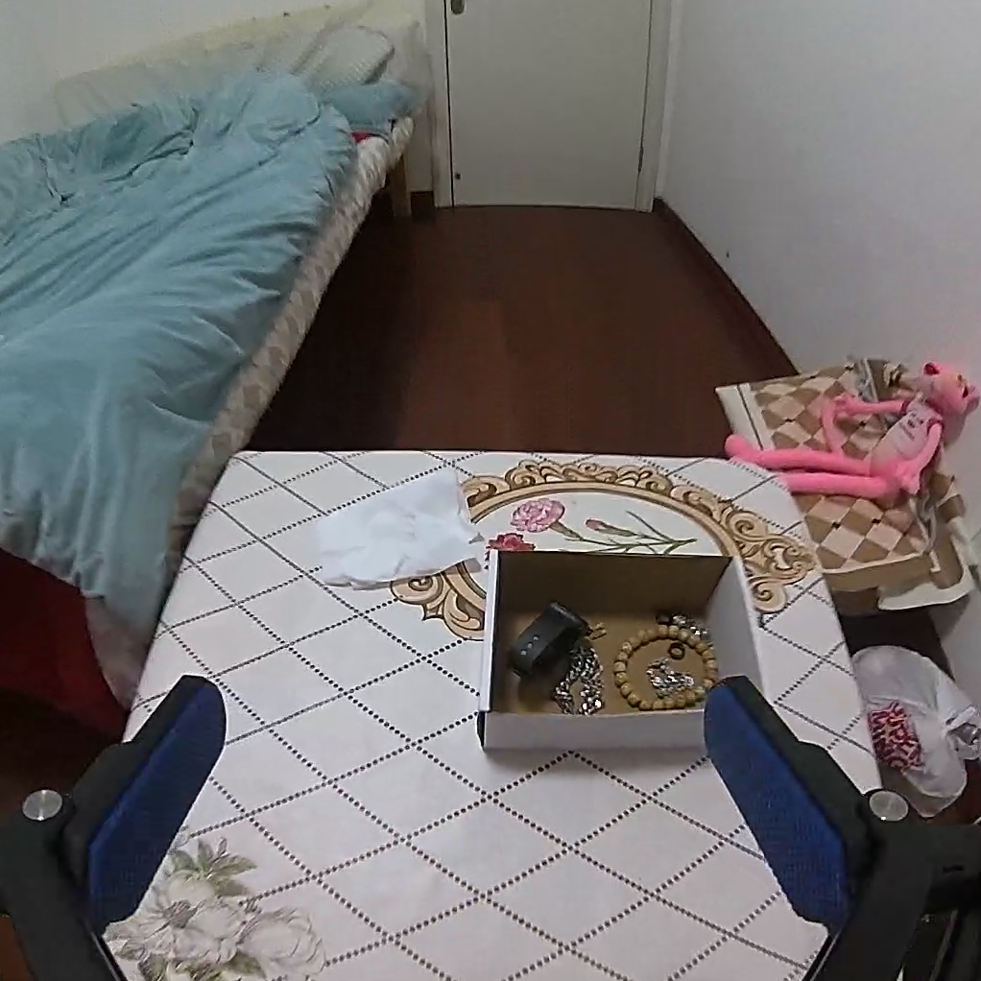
Would you say the white cardboard box @ (609, 729) or the teal duvet @ (7, 357) is farther from the camera? Use a full sentence.
Answer:
When the white cardboard box @ (609, 729) and the teal duvet @ (7, 357) are compared by camera distance, the farther is the teal duvet.
The patterned table @ (362, 779) vs the crumpled white tissue @ (395, 535), which is nearer the lens? Use a full sentence.
Answer:
Of the crumpled white tissue @ (395, 535) and the patterned table @ (362, 779), the one nearer the lens is the patterned table.
How distant is the teal duvet @ (7, 357) from the white cardboard box @ (609, 729)? Report lengths in centimetres. Use a full sentence.
Answer:
The vector from the white cardboard box @ (609, 729) to the teal duvet @ (7, 357) has a length of 58.2 centimeters.
